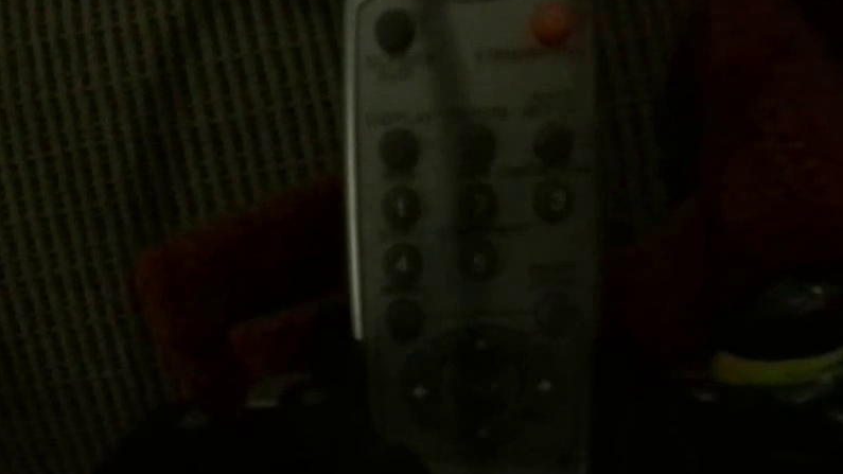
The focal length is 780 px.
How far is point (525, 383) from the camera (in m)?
0.15
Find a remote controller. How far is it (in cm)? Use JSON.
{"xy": [470, 40], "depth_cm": 14.1}
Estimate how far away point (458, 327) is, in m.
0.15
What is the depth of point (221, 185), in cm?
20.0
